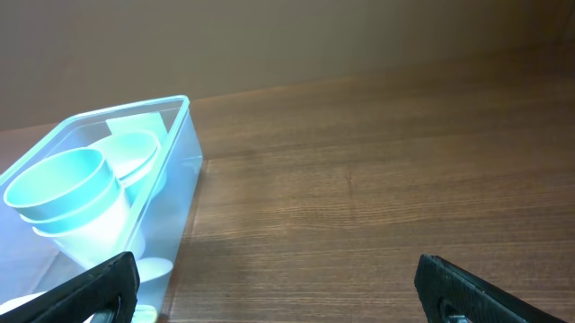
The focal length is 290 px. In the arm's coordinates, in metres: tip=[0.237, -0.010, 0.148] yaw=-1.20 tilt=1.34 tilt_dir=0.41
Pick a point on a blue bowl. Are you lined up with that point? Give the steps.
Blue bowl: at (65, 180)
Going straight down, the gripper lands: below the picture
Gap right in the picture ≈ -0.222 m
Gap up in the picture ≈ 0.150 m
Picture right, in the arm's axes = (cos(yaw), sin(yaw)) = (cos(-1.20), sin(-1.20)) = (0.362, -0.932)
Picture up, in the arm's axes = (-sin(yaw), cos(yaw)) = (0.932, 0.362)
Move = gap right × picture right + gap up × picture up = -0.222 × (0.362, -0.932) + 0.150 × (0.932, 0.362) = (0.059, 0.261) m
Goal = tip + move = (0.237, -0.010) + (0.059, 0.261) = (0.296, 0.251) m
Length of the move = √(0.059² + 0.261²) = 0.268 m
Lined up (within 0.02 m)? 0.268 ≥ 0.02, so no
